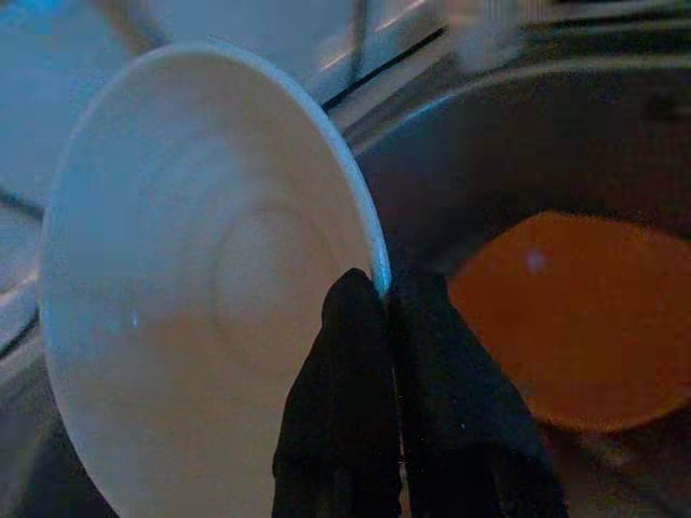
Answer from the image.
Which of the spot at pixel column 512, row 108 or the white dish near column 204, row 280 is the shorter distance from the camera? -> white dish near column 204, row 280
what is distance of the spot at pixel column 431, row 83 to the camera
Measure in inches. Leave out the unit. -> 15
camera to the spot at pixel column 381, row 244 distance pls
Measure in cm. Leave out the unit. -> 9
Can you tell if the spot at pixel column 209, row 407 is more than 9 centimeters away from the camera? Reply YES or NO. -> YES
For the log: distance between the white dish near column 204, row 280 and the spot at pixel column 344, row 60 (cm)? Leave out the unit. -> 33
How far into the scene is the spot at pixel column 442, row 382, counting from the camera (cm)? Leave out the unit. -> 6
